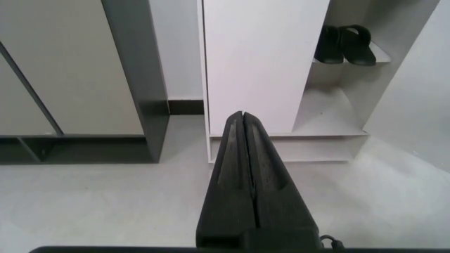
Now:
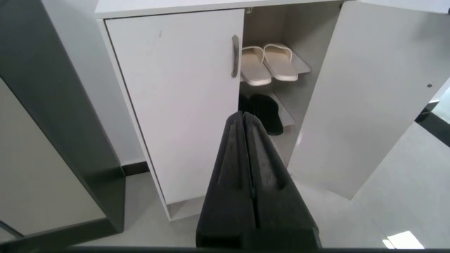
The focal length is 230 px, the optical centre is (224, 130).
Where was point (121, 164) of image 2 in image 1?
[168, 97]
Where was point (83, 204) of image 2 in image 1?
[123, 109]
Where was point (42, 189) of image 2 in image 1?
[86, 73]
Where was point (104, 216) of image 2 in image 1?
[142, 133]
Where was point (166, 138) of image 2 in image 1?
[229, 26]
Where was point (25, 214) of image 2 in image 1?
[67, 105]
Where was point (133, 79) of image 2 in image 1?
out of view
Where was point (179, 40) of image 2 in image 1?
out of view
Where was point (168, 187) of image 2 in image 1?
[216, 111]
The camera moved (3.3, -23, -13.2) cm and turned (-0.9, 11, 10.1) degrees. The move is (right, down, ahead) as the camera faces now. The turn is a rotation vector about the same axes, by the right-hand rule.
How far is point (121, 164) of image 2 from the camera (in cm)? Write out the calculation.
In image 1: (168, 97)
Lens distortion: small
With the camera's turn undone = (168, 97) rotated by (0.9, -11, -10.1) degrees = (113, 106)
Shift in y = 106 - 164 = -58 px
Pixels from centre = 106 - 130 = -24 px
Depth = (focal length · move down - pixels from centre · move ahead) / shift = (230 · (-23) - (-24) · (-13.2)) / (-58) = (-5290 - 316.8) / (-58) = -5606.8 / (-58) = 96.7 cm
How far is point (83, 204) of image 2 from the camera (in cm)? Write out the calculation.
In image 1: (123, 109)
Lens distortion: small
With the camera's turn undone = (123, 109) rotated by (0.9, -11, -10.1) degrees = (62, 127)
Shift in y = 127 - 204 = -77 px
Pixels from centre = 127 - 130 = -3 px
Depth = (focal length · move down - pixels from centre · move ahead) / shift = (230 · (-23) - (-3) · (-13.2)) / (-77) = (-5290 - 39.6) / (-77) = -5329.6 / (-77) = 69.2 cm
